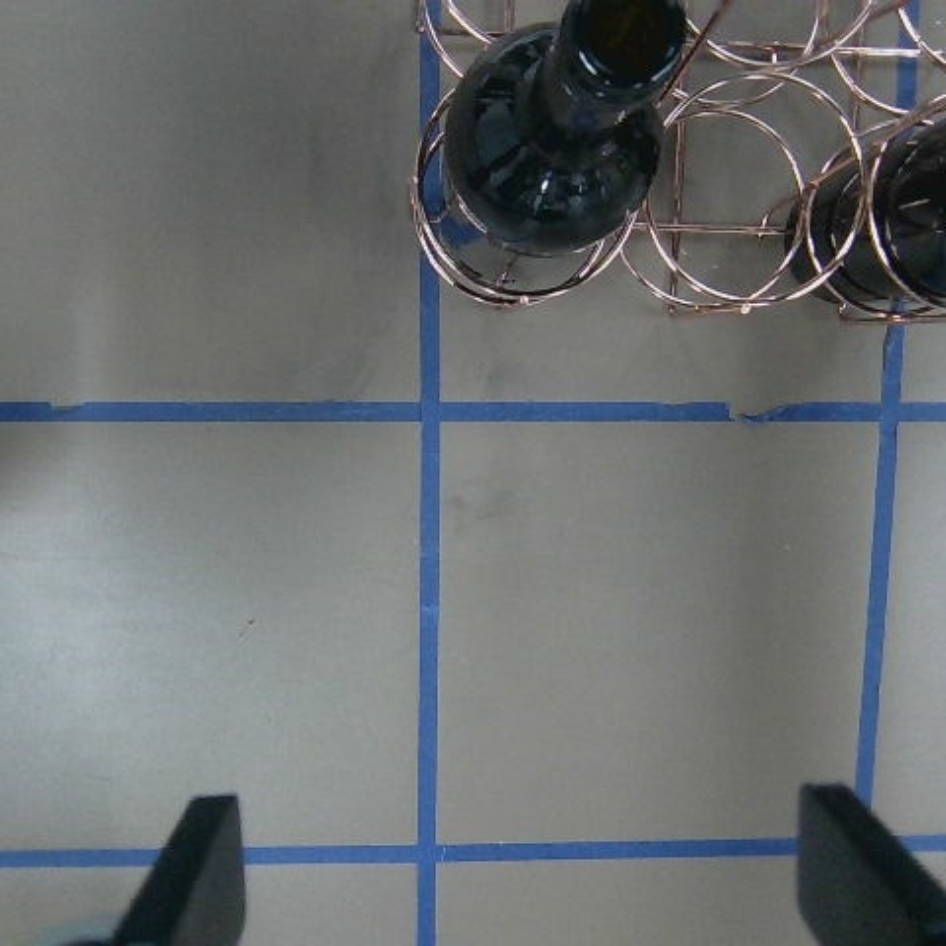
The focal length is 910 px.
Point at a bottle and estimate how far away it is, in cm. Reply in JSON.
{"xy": [552, 123], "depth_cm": 25.2}
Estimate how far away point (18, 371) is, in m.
0.454
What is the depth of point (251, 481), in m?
0.465
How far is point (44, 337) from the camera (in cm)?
45.2
